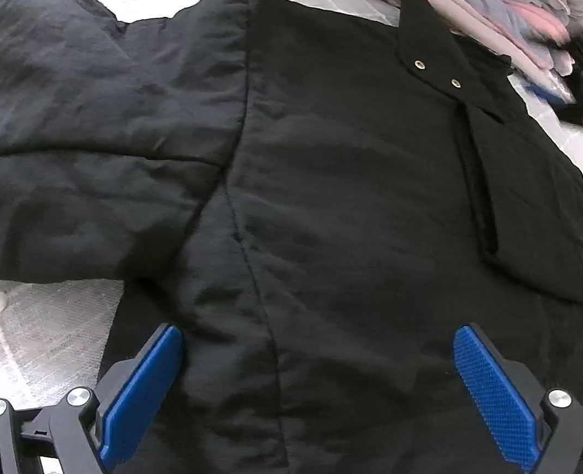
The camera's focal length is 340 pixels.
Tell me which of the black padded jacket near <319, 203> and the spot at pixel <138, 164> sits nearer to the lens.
the spot at pixel <138, 164>
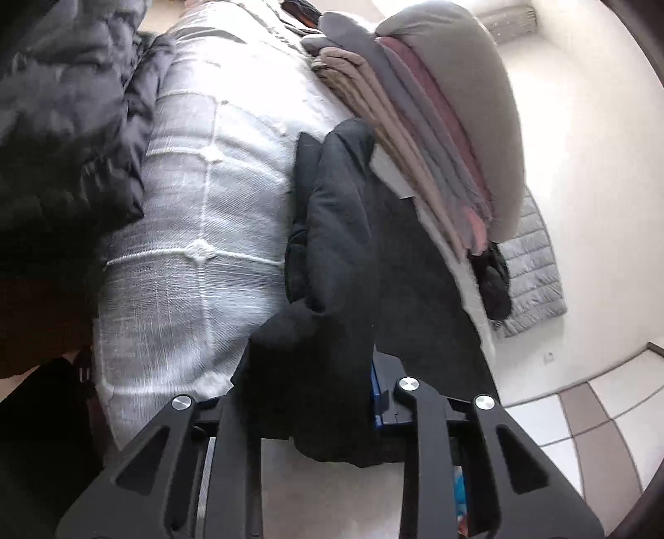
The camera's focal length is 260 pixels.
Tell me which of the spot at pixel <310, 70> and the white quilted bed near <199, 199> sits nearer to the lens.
the white quilted bed near <199, 199>
